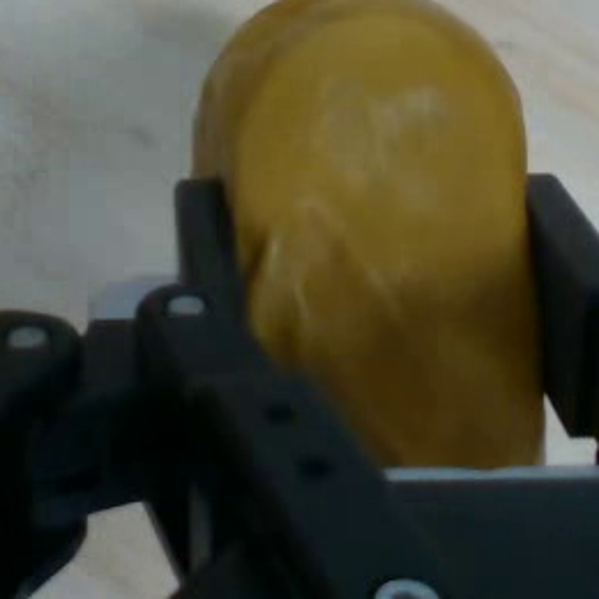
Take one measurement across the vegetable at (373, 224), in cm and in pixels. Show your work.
Physical span ≈ 3.7 cm
Endpoints: (236, 234), (525, 214)
Span in pixels = √((525 − 236)² + (234 − 214)²) = 290 px
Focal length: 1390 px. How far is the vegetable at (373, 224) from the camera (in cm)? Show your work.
Depth = focal length × physical span ÷ span in pixels = 1390 × 3.7 ÷ 290 = 17.7 cm
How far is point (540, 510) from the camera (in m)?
0.11
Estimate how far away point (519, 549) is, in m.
0.11
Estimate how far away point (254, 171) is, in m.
0.17
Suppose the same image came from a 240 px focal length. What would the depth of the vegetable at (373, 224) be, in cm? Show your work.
Depth = focal length × physical span ÷ span in pixels = 240 × 3.7 ÷ 290 = 3.1 cm
